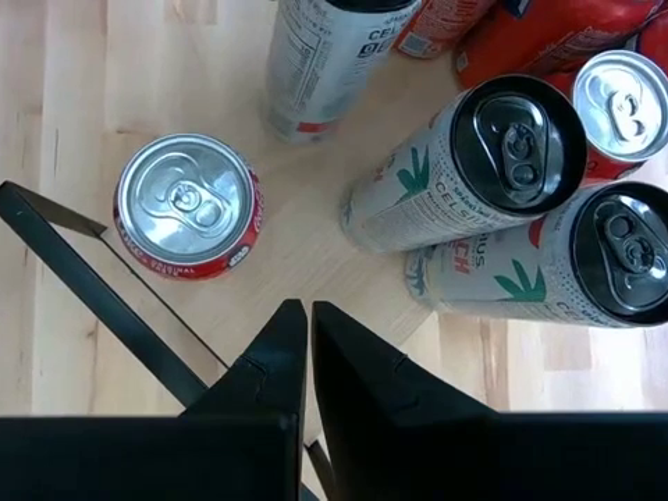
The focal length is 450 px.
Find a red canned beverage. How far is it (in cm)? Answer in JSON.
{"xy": [621, 92], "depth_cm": 21.0}
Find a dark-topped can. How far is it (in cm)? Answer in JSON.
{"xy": [600, 266], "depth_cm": 16.6}
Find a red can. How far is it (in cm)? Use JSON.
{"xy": [535, 36], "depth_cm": 25.7}
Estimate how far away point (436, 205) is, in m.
0.186
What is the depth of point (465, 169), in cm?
16.4
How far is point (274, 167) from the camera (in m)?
0.316
